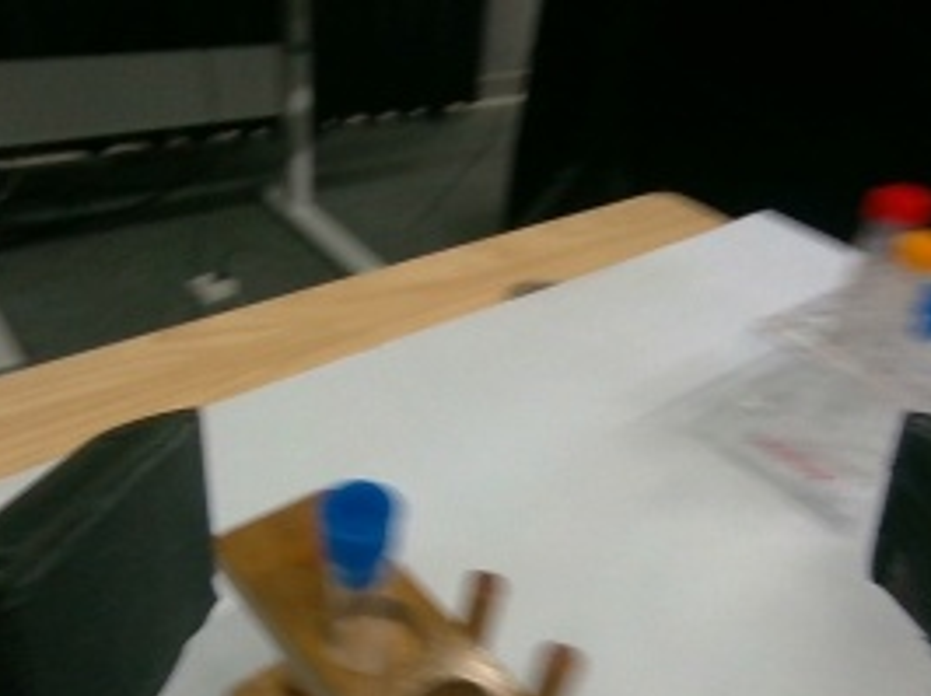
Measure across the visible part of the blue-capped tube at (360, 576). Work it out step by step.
Real size ~ 1.2 cm
Opposite edges: (328, 578), (388, 576)
Apparent size = sqrt((388 - 328)**2 + (578 - 576)**2) = 60 px
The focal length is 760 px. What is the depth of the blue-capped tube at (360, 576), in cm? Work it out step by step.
Depth = focal length * real size / apparent size = 760 * 1.2 / 60 = 15.2 cm
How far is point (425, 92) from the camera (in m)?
2.477
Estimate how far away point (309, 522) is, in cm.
19.7
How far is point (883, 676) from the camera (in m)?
0.288
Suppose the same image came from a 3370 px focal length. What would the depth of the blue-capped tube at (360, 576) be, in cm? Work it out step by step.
Depth = focal length * real size / apparent size = 3370 * 1.2 / 60 = 67.4 cm
